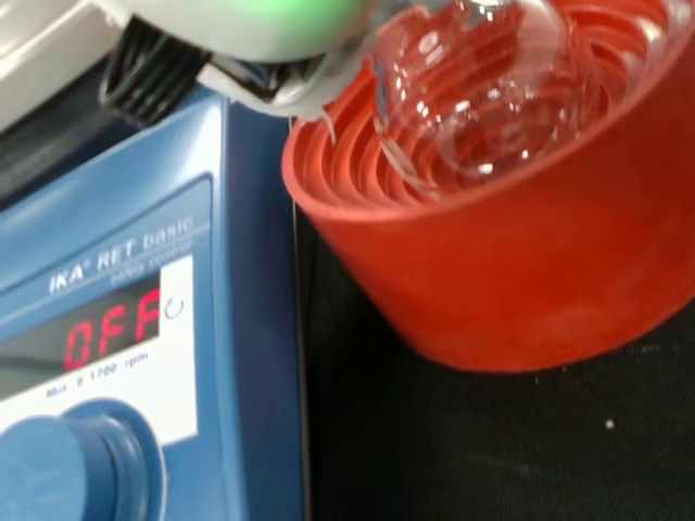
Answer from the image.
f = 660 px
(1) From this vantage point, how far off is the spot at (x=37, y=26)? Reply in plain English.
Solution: The depth is 7.5 inches.
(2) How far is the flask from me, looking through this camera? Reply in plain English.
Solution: It's 5.7 inches away.
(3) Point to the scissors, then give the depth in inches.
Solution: No scissors in view, so I can't say.
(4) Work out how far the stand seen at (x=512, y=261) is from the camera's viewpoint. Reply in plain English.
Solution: That's 4.7 inches.
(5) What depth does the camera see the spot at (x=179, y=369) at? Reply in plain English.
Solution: Maybe 5.0 inches.
